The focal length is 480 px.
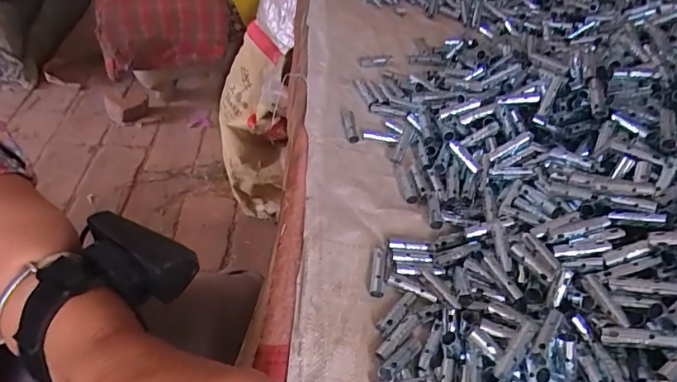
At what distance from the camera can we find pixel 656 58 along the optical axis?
1.399 ft

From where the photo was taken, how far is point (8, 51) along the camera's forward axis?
1.014 meters

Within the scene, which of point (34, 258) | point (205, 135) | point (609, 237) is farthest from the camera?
point (205, 135)

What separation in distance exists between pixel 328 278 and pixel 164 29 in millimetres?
751

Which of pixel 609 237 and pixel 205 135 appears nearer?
pixel 609 237

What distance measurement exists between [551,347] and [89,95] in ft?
3.602

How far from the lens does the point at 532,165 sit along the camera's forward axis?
415 millimetres

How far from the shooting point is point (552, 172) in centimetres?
39.1

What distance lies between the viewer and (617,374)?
28.6 cm

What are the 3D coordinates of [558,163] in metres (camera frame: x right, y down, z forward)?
(0.183, -0.023, 0.394)

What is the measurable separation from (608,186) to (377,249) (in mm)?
180

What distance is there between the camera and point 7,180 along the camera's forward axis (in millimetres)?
292

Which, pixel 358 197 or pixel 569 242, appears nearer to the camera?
pixel 569 242

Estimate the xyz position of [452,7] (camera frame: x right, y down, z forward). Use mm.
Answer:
(153, -246, 635)

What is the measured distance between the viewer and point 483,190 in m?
0.419

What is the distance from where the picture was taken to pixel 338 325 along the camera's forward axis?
338 millimetres

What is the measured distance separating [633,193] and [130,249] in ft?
1.135

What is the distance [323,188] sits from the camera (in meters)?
0.414

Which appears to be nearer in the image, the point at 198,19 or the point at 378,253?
the point at 378,253

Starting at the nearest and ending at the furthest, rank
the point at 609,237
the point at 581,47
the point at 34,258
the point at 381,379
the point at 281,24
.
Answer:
the point at 34,258 < the point at 381,379 < the point at 609,237 < the point at 581,47 < the point at 281,24

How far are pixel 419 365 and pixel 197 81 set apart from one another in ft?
3.231

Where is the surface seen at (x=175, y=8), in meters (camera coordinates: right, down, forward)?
(-0.320, -0.358, 0.934)

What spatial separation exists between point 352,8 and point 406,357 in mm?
441
